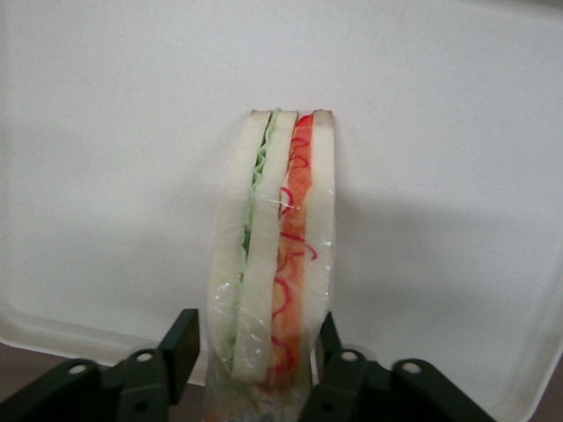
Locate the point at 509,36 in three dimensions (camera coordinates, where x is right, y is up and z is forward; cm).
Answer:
(12.0, 9.5, 18.1)

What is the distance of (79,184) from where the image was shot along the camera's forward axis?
0.696ft

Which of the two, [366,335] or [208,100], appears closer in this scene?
[208,100]

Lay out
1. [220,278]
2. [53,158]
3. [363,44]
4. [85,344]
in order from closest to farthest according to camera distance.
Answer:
[220,278], [363,44], [53,158], [85,344]

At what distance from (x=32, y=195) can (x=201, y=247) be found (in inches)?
4.42

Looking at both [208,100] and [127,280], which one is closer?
[208,100]

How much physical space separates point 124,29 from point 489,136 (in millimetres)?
215

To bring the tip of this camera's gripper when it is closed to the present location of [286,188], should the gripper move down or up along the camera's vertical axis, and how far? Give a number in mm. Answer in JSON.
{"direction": "up", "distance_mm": 64}

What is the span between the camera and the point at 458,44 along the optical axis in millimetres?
183

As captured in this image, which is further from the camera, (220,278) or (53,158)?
(53,158)

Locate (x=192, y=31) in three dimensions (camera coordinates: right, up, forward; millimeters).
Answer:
(-51, 102, 188)

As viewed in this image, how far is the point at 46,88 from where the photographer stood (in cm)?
19.9

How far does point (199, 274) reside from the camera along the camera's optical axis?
0.730 ft

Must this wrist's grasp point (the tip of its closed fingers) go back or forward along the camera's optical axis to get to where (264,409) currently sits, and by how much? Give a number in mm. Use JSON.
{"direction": "back", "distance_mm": 32}

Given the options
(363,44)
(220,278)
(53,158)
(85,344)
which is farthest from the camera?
(85,344)

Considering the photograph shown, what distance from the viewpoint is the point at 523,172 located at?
0.646 feet

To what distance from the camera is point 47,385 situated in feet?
0.327

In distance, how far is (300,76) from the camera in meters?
0.191

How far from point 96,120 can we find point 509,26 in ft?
0.775

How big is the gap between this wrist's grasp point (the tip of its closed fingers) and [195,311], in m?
0.031

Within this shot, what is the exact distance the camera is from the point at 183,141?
0.202m

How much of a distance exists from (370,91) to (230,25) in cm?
8.5

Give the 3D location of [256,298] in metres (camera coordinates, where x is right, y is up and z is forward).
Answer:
(-0.011, -0.032, 0.133)

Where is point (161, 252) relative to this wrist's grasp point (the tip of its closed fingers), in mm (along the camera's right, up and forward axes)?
(-67, 28, 57)

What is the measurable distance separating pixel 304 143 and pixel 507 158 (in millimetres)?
123

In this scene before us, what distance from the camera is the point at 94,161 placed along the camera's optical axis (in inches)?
8.20

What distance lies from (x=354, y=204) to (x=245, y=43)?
111mm
